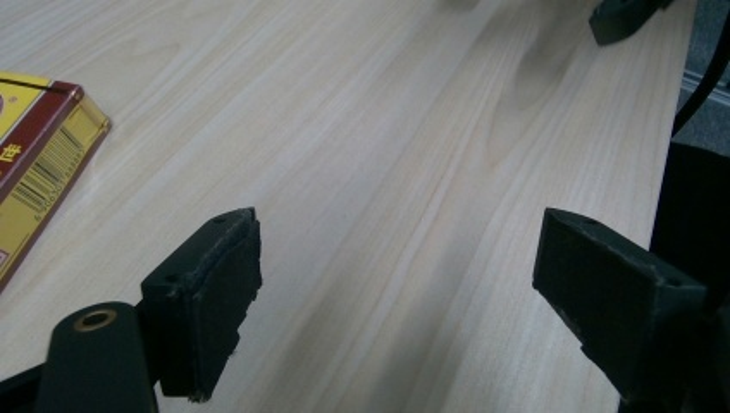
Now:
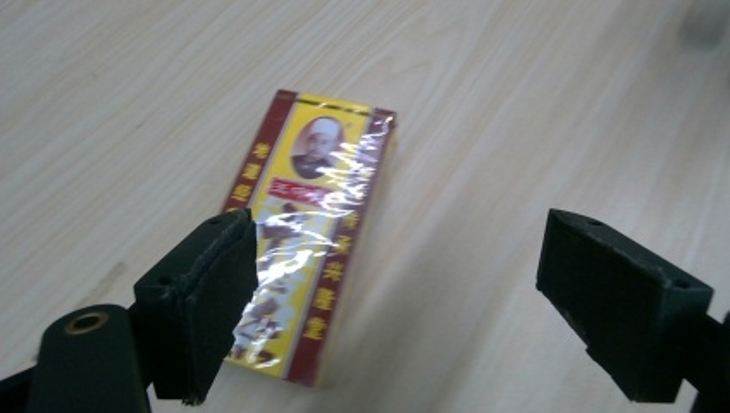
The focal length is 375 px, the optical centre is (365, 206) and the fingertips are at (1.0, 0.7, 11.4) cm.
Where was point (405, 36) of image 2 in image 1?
[159, 20]
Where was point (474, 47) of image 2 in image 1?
[233, 29]
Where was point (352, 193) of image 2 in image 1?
out of view
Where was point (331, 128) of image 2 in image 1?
out of view
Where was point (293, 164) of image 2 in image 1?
out of view
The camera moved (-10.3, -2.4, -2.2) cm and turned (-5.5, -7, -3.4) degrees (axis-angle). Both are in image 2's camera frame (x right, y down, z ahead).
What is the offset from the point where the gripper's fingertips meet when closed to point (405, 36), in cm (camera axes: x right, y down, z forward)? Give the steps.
Same point in image 1: (159, 20)
Lens distortion: small
Without the rotation = (159, 20) rotated by (5.5, 7, 3.4) degrees = (218, -26)
Shift in x = 218 - 405 = -187 px
Pixels from centre = 218 - 365 = -147 px
Depth = (focal length * move right - pixels from centre * move ahead) / shift = (375 * (-10.3) - (-147) * (-2.2)) / (-187) = (-3862.5 - 323.4) / (-187) = -4185.9 / (-187) = 22.4 cm
Right of the camera = (x - centre x) * depth / focal length = (405 - 365) * 22.4 / 375 = 2.4 cm
Down from the camera = (y - centre y) * depth / focal length = (36 - 206) * 22.4 / 375 = -10.2 cm
Offset = (right, down, depth) - fingertips = (2.4, -10.2, 22.4) - (1.0, 0.7, 11.4) = (1.4, -10.9, 11.0) cm
Would closing now pinch that exact spot? no
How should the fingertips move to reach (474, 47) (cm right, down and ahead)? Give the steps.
Same point in image 1: (233, 29)
Lens distortion: small
Without the rotation = (233, 29) rotated by (5.5, 7, 3.4) degrees = (289, -17)
Shift in x = 289 - 474 = -185 px
Pixels from centre = 289 - 365 = -76 px
Depth = (focal length * move right - pixels from centre * move ahead) / shift = (375 * (-10.3) - (-76) * (-2.2)) / (-185) = (-3862.5 - 167.2) / (-185) = -4029.7 / (-185) = 21.8 cm
Right of the camera ≈ 6.4 cm
Down from the camera ≈ -9.4 cm
Offset = (right, down, depth) - fingertips = (6.4, -9.4, 21.8) - (1.0, 0.7, 11.4) = (5.4, -10.1, 10.4) cm
Would closing now pinch that exact spot? no
